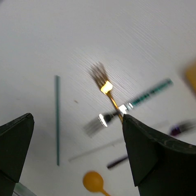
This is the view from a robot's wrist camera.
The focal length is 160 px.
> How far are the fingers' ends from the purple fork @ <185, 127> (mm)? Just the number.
308
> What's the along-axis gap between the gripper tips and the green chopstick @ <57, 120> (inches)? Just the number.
3.8
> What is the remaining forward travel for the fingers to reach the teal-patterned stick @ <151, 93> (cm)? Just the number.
14.7
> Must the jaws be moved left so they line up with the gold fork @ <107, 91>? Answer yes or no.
No.
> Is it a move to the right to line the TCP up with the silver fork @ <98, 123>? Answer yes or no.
Yes.
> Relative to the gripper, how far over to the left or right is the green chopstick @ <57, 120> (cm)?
5.0 to the left
